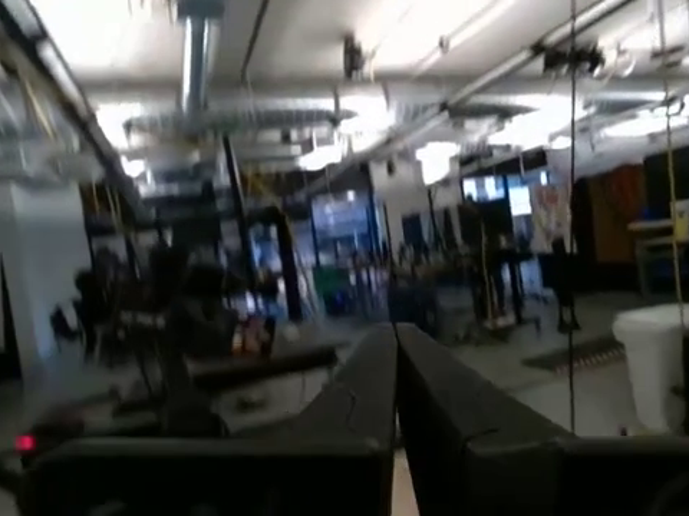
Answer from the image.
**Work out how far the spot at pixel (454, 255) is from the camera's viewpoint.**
That's 16.5ft.

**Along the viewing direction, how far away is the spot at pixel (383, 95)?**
About 14.7ft.

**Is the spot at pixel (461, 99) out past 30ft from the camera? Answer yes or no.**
no

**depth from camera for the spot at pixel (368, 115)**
Approximately 15.3ft.

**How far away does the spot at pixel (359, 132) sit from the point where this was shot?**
Its depth is about 16.6ft.

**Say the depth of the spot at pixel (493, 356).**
13.3ft.

